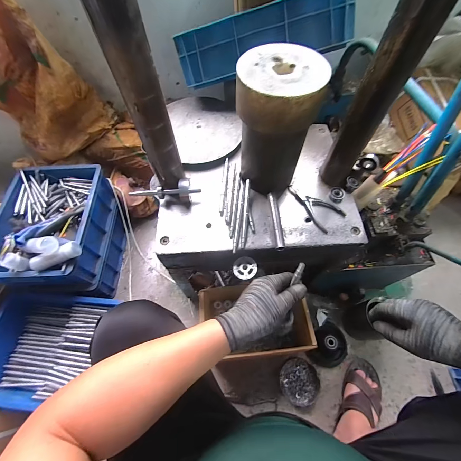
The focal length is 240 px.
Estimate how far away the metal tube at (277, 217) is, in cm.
51.5
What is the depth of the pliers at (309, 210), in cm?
54.7
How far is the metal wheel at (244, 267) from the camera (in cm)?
52.2
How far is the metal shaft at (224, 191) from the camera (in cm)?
57.5
